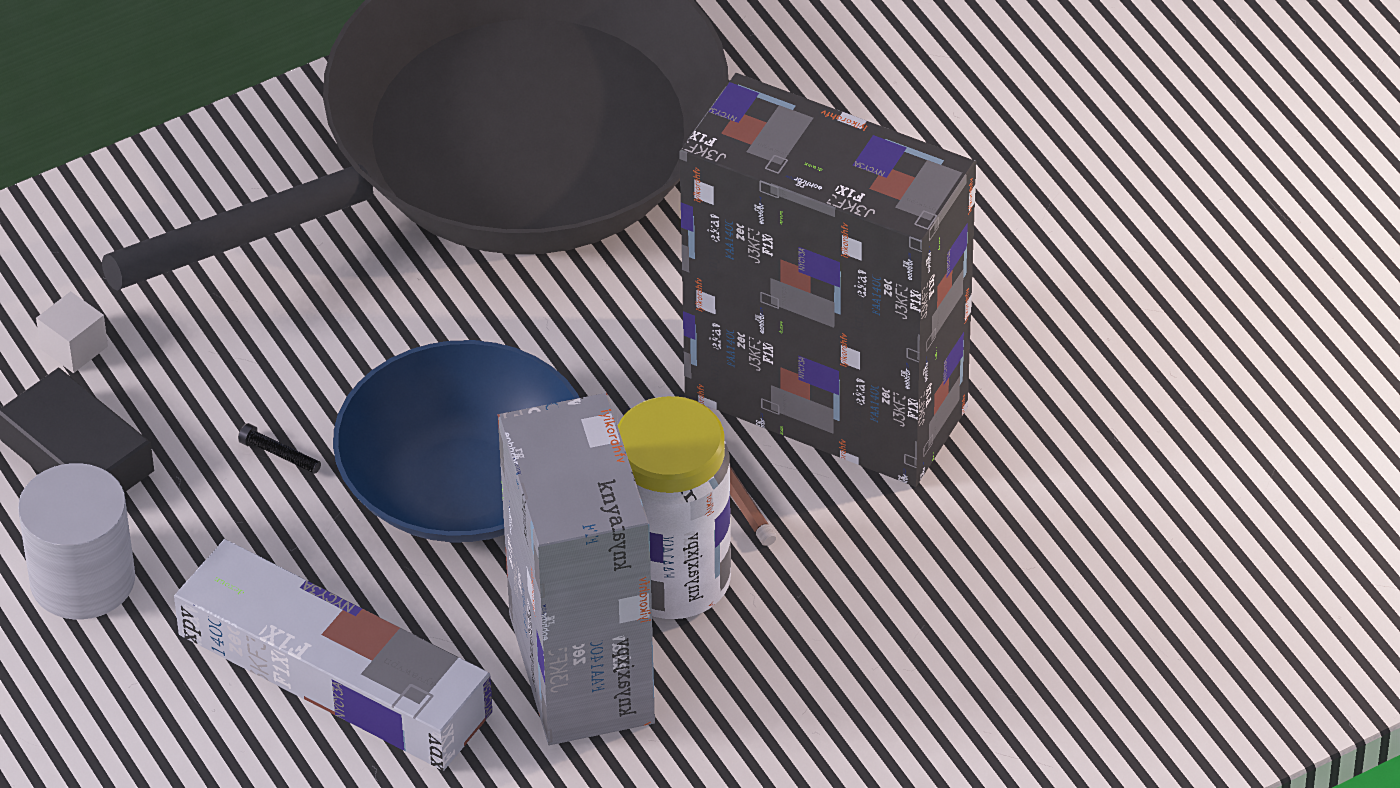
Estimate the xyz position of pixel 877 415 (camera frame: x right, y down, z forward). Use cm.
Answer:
(9.9, 1.2, 327.9)

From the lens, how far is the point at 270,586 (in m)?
3.22

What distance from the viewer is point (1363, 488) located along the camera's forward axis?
3.31 metres

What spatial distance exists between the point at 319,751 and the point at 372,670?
0.179 ft

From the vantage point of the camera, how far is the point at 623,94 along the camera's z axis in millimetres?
3507

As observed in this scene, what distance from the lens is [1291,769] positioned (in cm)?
317.6

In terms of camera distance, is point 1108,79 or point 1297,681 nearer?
point 1297,681

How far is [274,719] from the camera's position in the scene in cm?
320.7

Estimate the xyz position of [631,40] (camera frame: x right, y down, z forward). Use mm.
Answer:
(-41, -213, 3532)

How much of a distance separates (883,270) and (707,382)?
7.35 inches

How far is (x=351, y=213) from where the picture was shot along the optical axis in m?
3.45

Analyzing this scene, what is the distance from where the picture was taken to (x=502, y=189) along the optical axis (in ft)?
11.34

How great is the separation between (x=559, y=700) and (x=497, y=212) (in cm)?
39.4

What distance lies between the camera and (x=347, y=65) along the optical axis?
3.48m

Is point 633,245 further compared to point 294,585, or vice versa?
point 633,245

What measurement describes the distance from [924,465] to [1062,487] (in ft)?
0.26

